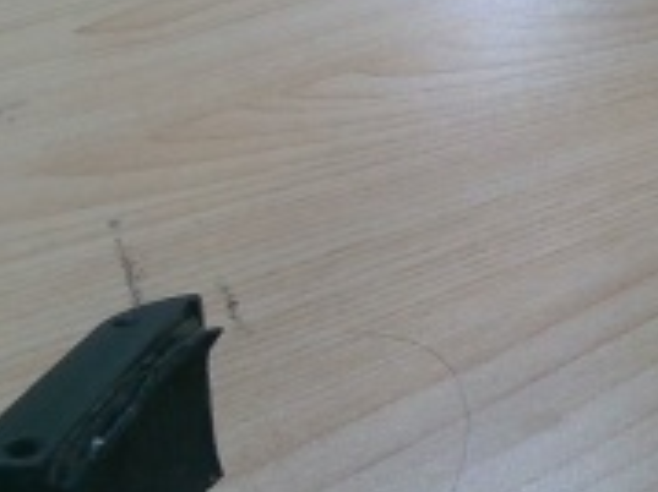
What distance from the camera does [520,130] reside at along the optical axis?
228 mm

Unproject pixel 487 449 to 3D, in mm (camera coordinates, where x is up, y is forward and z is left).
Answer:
(-45, 170, -35)

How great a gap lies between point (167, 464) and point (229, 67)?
0.599 feet

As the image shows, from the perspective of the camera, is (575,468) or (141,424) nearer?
(141,424)

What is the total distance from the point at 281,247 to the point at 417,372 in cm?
5.0

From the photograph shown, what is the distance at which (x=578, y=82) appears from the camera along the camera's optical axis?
23.8 cm

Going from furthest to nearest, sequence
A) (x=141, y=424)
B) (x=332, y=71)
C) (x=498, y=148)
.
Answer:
1. (x=332, y=71)
2. (x=498, y=148)
3. (x=141, y=424)

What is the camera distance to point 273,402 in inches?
7.14

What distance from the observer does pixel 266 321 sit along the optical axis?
7.66 inches

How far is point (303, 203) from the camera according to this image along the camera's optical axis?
0.710 ft

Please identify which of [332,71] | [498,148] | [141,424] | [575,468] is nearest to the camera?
[141,424]

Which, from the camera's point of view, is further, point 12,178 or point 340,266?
point 12,178

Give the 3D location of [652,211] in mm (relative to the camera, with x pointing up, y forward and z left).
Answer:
(10, 207, -87)

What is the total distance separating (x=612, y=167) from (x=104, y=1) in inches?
6.72

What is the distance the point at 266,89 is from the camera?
0.801ft

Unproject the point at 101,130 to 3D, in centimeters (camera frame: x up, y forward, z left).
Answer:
(3.2, 23.7, 6.3)

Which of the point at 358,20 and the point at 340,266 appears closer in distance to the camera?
the point at 340,266

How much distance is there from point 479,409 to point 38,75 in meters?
0.167

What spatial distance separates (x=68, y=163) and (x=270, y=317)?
0.078 metres

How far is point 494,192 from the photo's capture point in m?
0.215

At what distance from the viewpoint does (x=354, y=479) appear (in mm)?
169

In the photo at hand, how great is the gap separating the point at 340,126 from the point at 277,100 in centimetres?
2.2

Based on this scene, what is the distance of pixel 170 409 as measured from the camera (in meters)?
0.086
